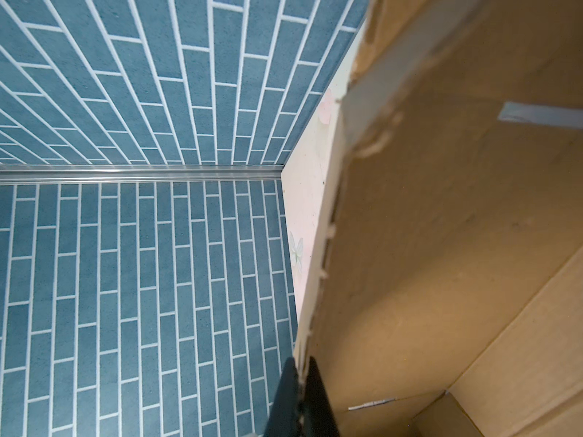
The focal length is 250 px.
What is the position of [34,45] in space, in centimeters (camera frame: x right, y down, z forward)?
(-31.8, -20.0, 32.4)

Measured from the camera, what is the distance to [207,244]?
674 mm

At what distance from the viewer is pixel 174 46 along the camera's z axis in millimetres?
343

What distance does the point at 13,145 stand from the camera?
1.668 feet

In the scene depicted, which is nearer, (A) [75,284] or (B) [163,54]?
(B) [163,54]

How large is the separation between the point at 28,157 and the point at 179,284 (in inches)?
16.23

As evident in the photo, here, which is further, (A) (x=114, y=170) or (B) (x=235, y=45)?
(A) (x=114, y=170)

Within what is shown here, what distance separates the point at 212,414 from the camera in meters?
0.590

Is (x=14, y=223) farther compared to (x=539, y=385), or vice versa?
(x=14, y=223)

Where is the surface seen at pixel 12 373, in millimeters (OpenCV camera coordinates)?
(-582, 302, 517)

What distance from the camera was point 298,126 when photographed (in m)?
0.565

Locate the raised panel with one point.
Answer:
(472, 265)

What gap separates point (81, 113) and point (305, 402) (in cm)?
57.0

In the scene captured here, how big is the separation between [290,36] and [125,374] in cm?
72.0

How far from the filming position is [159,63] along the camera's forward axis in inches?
14.39

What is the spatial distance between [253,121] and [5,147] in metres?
0.497

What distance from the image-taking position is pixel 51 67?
0.356 m

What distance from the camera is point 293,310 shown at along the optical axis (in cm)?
69.7
